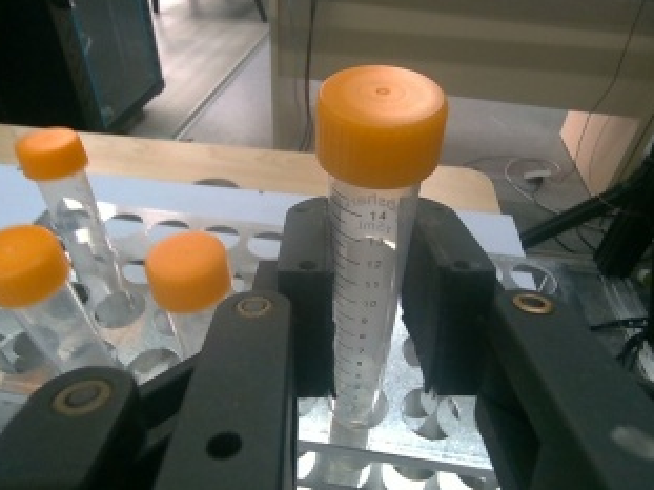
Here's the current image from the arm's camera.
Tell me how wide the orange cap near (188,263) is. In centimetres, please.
1.9 cm

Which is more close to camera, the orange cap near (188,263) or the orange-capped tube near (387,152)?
The orange-capped tube

